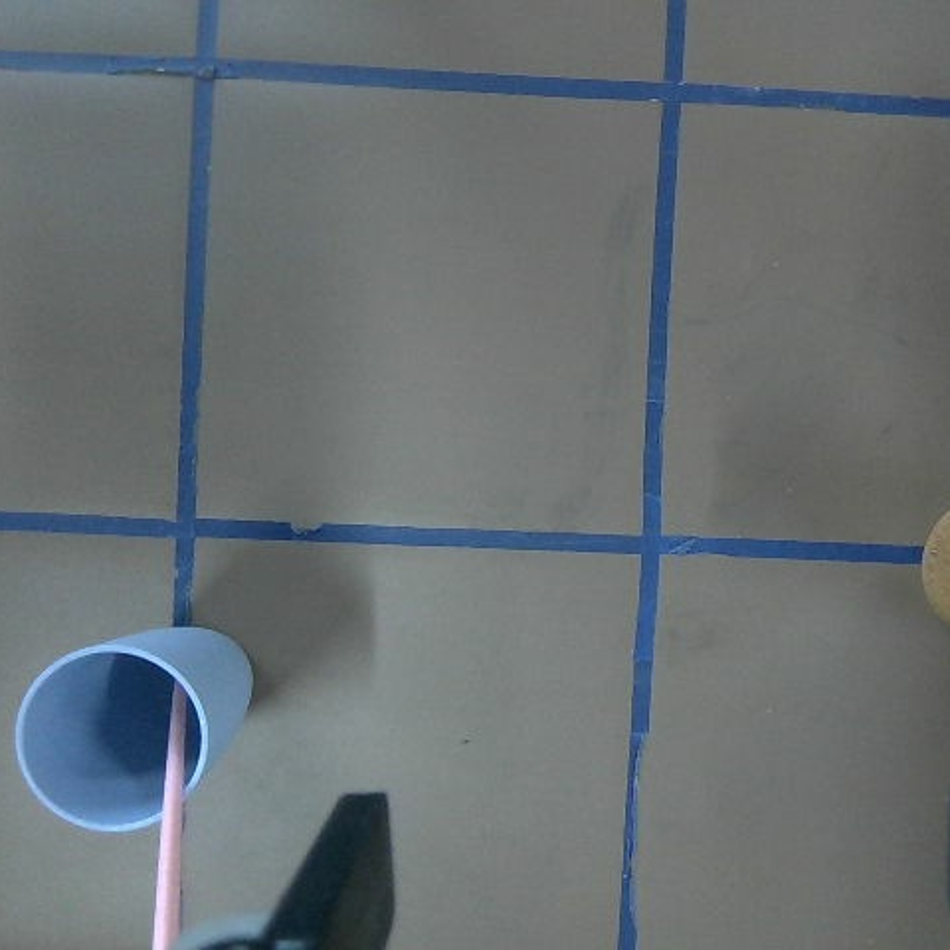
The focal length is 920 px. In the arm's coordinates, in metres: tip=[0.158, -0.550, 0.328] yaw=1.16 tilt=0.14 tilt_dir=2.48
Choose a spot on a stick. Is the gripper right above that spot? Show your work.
Stick: pixel (167, 921)
Going straight down, the gripper lands at: (600, 597)
Error right in the picture ≈ -0.193 m
Error up in the picture ≈ -0.125 m
Picture right, in the arm's axes = (cos(yaw), sin(yaw)) = (cos(1.16), sin(1.16)) = (0.399, 0.917)
Picture up, in the arm's axes = (-sin(yaw), cos(yaw)) = (-0.917, 0.399)
Move = error right × picture right + error up × picture up = -0.193 × (0.399, 0.917) + (-0.125) × (-0.917, 0.399) = (0.038, -0.227) m
Target = tip + move = (0.158, -0.550) + (0.038, -0.227) = (0.196, -0.777) m
Length of the move = √(0.038² + (-0.227)²) = 0.230 m
Lined up (within 0.02 m)? 0.230 ≥ 0.02, so no
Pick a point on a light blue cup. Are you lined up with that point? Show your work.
Light blue cup: pixel (92, 723)
Going straight down, the gripper lands at: (600, 597)
Error right in the picture ≈ -0.242 m
Error up in the picture ≈ -0.046 m
Picture right, in the arm's axes = (cos(yaw), sin(yaw)) = (cos(1.16), sin(1.16)) = (0.399, 0.917)
Picture up, in the arm's axes = (-sin(yaw), cos(yaw)) = (-0.917, 0.399)
Move = error right × picture right + error up × picture up = -0.242 × (0.399, 0.917) + (-0.046) × (-0.917, 0.399) = (-0.054, -0.240) m
Target = tip + move = (0.158, -0.550) + (-0.054, -0.240) = (0.104, -0.790) m
Length of the move = √((-0.054)² + (-0.240)²) = 0.246 m
Lined up (within 0.02 m)? 0.246 ≥ 0.02, so no
